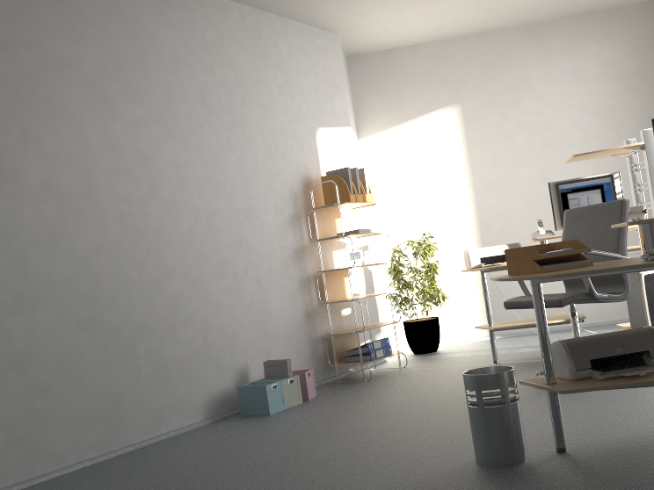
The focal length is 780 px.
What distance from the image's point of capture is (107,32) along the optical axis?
4.78 m

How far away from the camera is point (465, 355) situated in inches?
263

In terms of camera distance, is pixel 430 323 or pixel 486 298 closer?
pixel 486 298

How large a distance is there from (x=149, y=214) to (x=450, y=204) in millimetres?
3706

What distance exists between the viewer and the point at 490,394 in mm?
3108

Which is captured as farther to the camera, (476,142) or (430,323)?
(476,142)

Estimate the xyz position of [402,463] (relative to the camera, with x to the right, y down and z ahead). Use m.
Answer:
(0.32, 0.94, 3.36)

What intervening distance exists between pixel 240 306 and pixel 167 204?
931 mm

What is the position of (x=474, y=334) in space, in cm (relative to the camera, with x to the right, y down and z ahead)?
(144, 87, 768)

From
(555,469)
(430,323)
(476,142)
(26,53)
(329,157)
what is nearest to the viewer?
(555,469)

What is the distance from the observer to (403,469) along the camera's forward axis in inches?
128

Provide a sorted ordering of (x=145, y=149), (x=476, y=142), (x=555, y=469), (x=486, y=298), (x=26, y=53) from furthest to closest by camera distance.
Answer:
(x=476, y=142), (x=486, y=298), (x=145, y=149), (x=26, y=53), (x=555, y=469)

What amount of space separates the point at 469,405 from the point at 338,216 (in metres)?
3.46

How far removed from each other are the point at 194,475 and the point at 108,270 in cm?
145

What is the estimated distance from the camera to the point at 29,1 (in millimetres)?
4327

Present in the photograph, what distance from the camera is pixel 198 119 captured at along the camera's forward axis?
5362mm

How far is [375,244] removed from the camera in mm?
7813

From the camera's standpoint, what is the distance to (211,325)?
5185 millimetres

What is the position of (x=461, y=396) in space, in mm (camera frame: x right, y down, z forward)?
(813, 921, 4762)

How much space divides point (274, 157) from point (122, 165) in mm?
1568

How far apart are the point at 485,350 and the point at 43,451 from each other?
3999 mm

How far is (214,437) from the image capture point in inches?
177

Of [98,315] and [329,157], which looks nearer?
[98,315]
